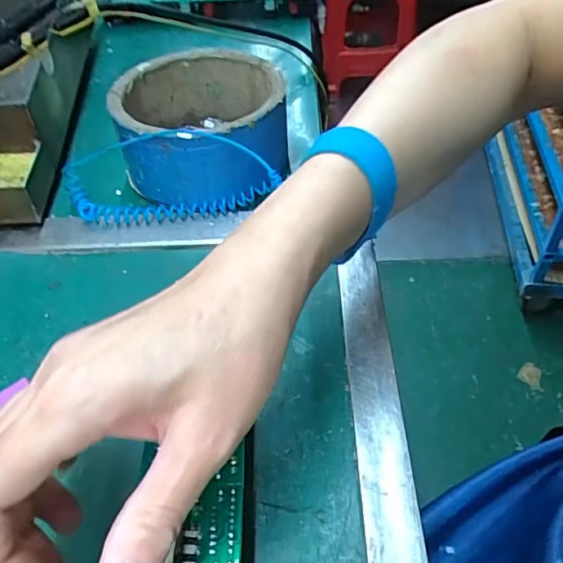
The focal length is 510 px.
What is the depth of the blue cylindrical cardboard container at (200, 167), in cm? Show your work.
Edges: (107, 109), (286, 109)
Physical size ≈ 13.2 cm
Apparent size = 286 - 107 = 179 px
Distance from the camera = focal length · physical size / apparent size = 510 · 13.2 / 179 = 37.6 cm
